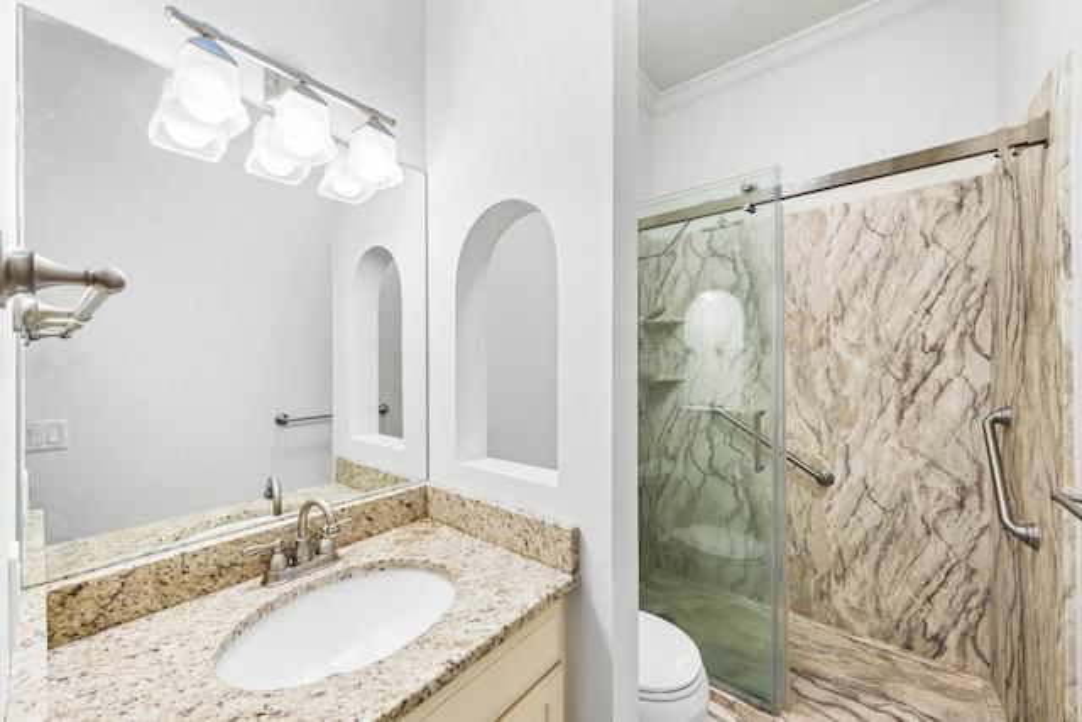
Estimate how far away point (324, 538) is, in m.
1.051
